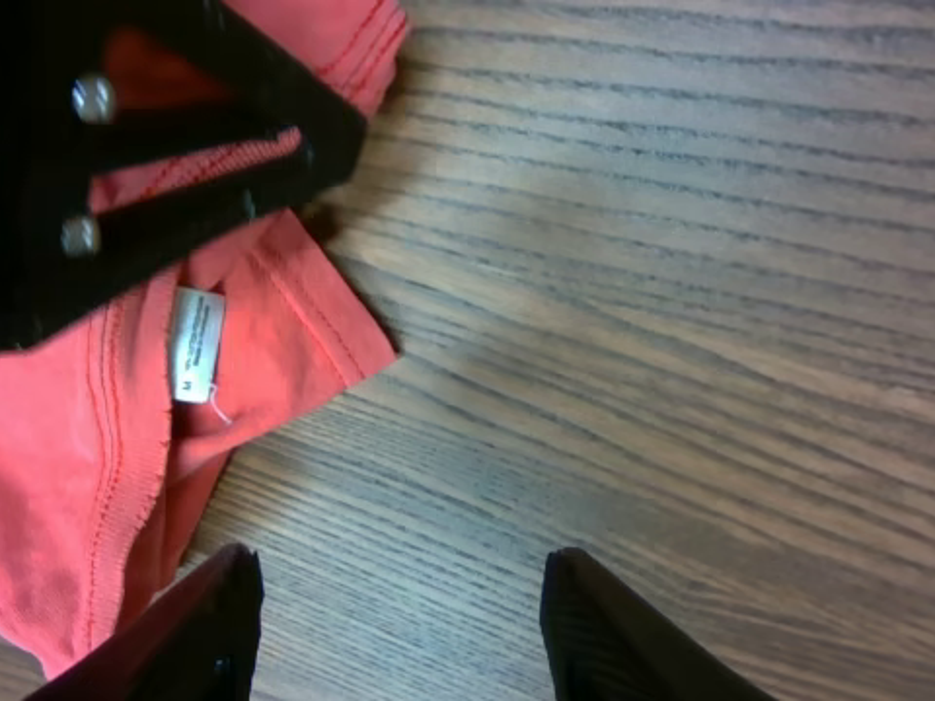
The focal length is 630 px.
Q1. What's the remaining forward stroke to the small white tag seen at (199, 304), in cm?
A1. ~10.0 centimeters.

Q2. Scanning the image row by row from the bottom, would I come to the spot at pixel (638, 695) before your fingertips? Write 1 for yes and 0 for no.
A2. 1.

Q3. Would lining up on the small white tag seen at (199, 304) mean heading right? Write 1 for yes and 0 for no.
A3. 0

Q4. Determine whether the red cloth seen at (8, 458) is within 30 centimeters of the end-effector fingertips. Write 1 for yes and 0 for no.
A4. 1

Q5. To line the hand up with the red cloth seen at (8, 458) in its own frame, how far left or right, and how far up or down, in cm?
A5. Left by 12.6 centimeters / down by 4.4 centimeters.

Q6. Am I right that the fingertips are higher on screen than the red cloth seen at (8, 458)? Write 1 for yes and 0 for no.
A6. 0.

